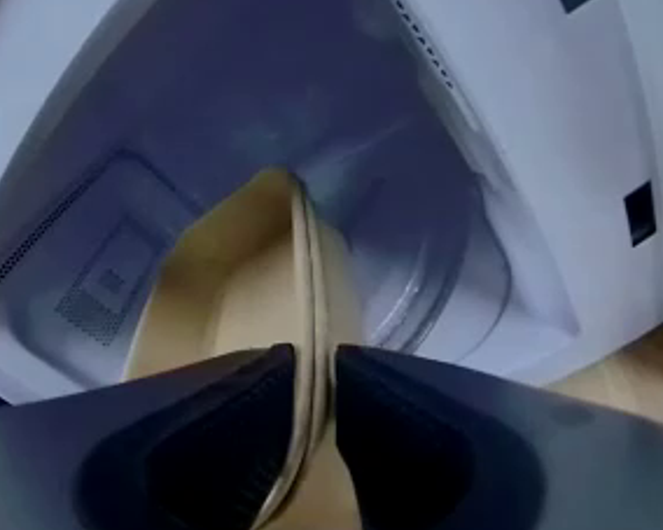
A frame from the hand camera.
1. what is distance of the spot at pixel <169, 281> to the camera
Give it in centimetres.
Somewhere near 19.9cm.
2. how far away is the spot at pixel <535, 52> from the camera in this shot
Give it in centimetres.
The camera is 6.1cm from the spot at pixel <535, 52>.
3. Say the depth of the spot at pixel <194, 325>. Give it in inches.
Looks like 7.7in.
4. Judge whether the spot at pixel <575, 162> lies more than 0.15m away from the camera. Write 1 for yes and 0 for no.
0
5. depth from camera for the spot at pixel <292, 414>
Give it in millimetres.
Somewhere near 114mm.
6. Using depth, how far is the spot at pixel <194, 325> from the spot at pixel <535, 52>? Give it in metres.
roughly 0.198m
